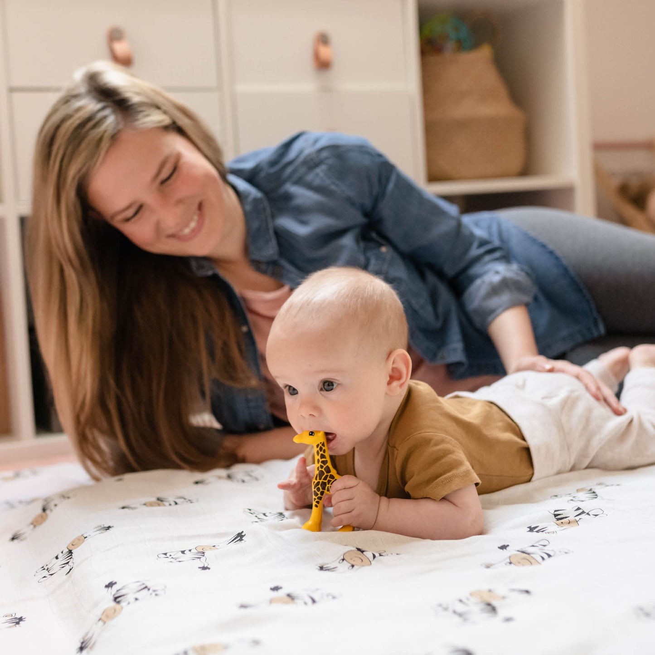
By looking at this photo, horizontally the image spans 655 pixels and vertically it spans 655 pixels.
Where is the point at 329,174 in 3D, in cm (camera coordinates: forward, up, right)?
(142, 28, 0)

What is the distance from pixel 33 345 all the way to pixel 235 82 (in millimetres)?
805

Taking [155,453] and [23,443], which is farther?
[23,443]

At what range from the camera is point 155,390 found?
132cm

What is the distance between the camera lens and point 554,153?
2.26 metres

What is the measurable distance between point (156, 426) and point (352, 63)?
1.15 metres

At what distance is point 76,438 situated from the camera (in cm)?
129

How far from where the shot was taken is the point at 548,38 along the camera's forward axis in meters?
2.23

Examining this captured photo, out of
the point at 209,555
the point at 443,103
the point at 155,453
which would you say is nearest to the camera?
the point at 209,555

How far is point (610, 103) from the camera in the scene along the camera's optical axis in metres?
2.72

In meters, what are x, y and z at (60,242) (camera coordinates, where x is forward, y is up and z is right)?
(1.28, 0.14, -0.43)

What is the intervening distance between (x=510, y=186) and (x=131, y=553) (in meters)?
1.63

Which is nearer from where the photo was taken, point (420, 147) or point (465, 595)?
point (465, 595)

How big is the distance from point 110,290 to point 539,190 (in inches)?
55.4

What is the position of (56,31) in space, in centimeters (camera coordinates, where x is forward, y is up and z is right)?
(177, 66, -61)

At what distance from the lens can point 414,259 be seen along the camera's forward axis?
4.91ft

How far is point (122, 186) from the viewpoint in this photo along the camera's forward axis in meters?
1.21

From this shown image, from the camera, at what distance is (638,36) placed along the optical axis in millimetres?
2719

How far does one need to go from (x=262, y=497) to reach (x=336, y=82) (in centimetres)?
127

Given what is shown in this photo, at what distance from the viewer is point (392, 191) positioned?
1436mm

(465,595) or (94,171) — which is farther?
(94,171)

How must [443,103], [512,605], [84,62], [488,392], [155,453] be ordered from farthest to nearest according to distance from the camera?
[443,103], [84,62], [155,453], [488,392], [512,605]

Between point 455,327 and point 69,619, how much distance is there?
88 centimetres
